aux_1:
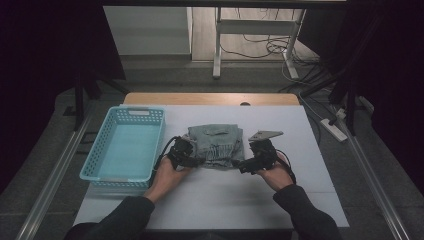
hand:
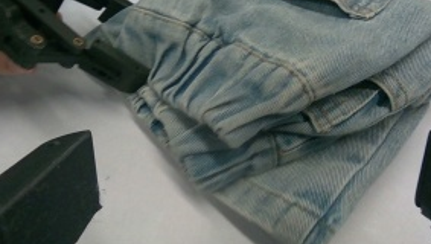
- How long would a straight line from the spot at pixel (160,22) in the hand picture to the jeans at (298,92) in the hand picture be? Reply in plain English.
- Straight line: 9.2 cm.
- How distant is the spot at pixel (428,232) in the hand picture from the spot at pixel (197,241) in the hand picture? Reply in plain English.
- Somewhere around 11.8 cm.
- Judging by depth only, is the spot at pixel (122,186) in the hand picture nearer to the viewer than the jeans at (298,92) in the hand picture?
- No
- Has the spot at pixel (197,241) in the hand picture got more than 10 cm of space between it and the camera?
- Yes
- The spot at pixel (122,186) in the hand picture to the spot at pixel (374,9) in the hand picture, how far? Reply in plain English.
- Estimated: 17.3 cm.
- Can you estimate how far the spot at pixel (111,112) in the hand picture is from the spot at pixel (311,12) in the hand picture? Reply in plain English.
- Approximately 14.4 cm.
